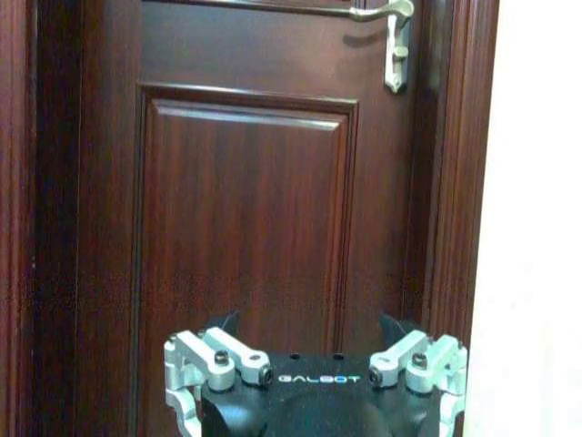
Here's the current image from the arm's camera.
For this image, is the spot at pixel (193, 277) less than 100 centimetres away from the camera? Yes
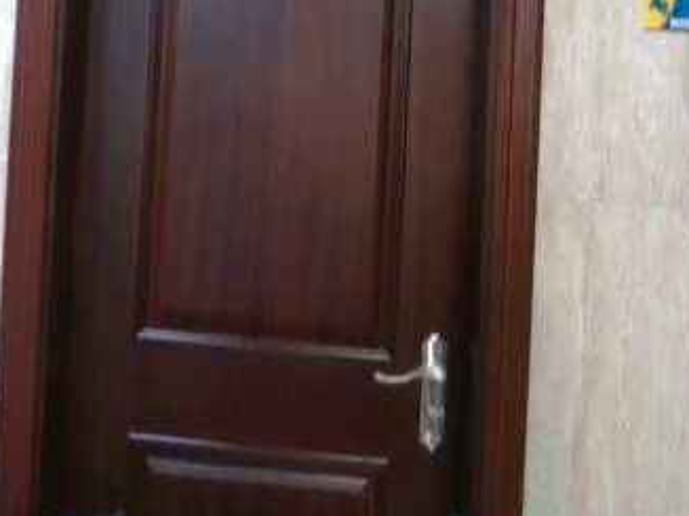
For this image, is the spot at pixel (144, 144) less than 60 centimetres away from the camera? No
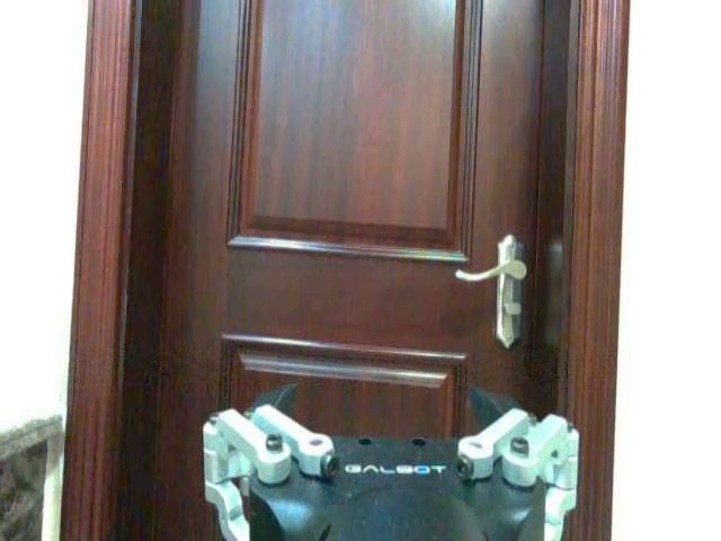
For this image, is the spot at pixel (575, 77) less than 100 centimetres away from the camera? Yes
